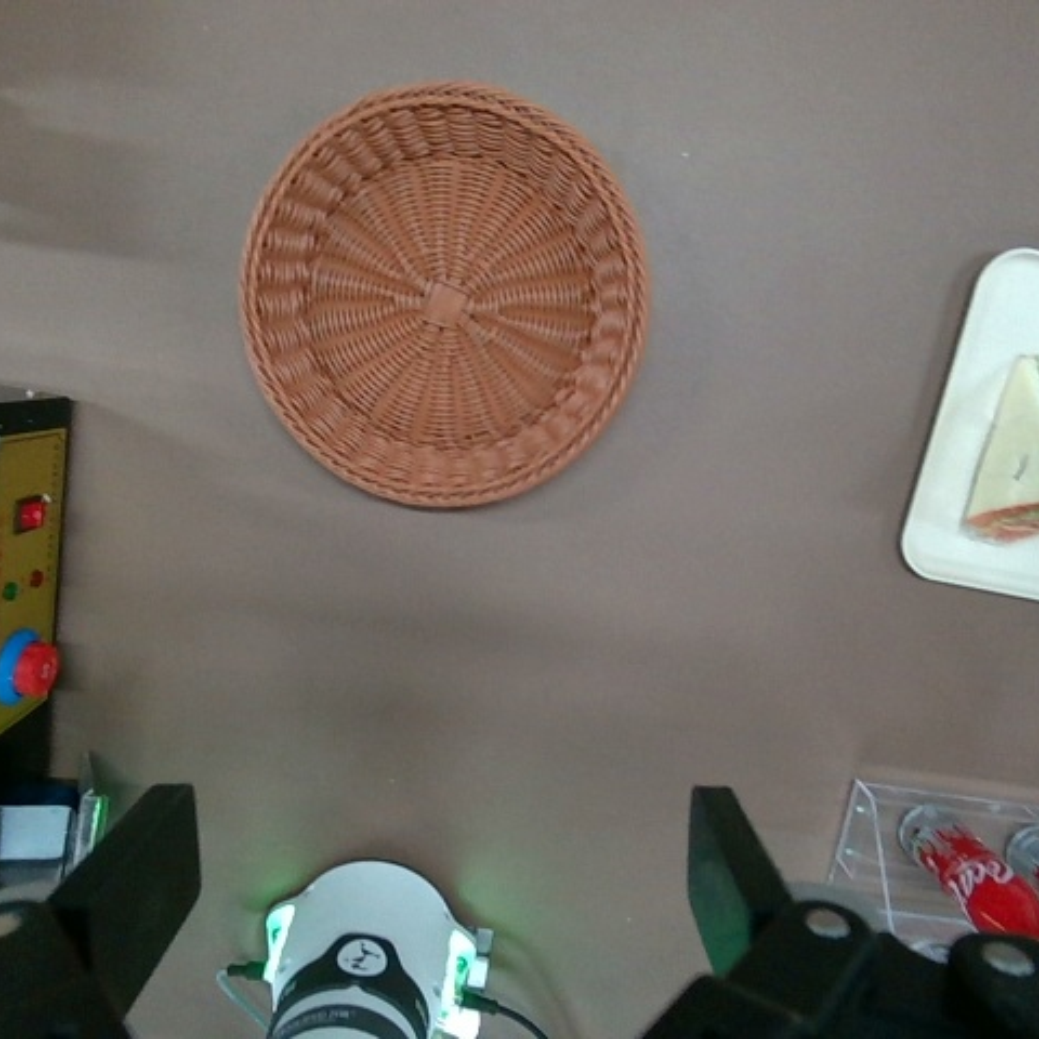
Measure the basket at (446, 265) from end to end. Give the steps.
True size ≈ 29.1 cm
Opposite edges: (298, 147), (592, 441)
Size in the image = √((592 - 298)² + (441 - 147)²) = 416 px
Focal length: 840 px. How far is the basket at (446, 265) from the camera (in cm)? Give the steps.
Distance from the camera = focal length × true size / size in the image = 840 × 29.1 / 416 = 58.8 cm
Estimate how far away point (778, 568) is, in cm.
69.5
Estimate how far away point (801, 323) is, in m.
0.657
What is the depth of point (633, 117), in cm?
62.6
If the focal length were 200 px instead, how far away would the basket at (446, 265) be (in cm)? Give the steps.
Distance from the camera = focal length × true size / size in the image = 200 × 29.1 / 416 = 14.0 cm
